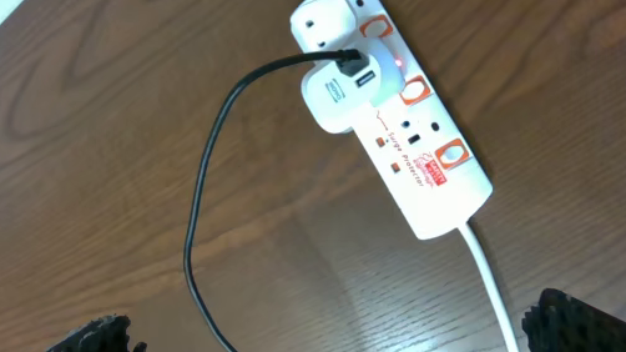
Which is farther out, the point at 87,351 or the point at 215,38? The point at 215,38.
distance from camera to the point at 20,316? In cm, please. 48.2 cm.
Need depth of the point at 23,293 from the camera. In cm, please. 47.8 cm.
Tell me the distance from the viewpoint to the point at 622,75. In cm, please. 27.9 cm.
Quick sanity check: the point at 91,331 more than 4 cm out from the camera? Yes.
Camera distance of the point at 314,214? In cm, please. 35.4 cm.
